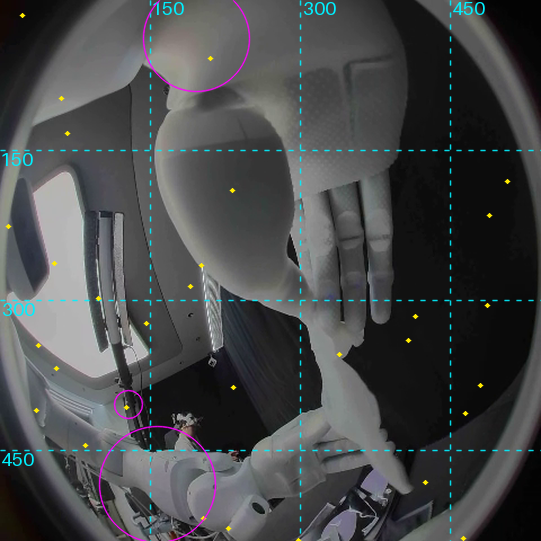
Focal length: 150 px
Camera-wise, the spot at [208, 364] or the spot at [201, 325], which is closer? spot at [201, 325]
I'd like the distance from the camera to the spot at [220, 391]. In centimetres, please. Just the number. 228
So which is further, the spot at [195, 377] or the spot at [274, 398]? spot at [195, 377]
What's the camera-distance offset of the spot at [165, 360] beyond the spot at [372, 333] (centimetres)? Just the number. 143
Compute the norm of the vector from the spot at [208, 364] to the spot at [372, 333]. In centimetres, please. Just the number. 296
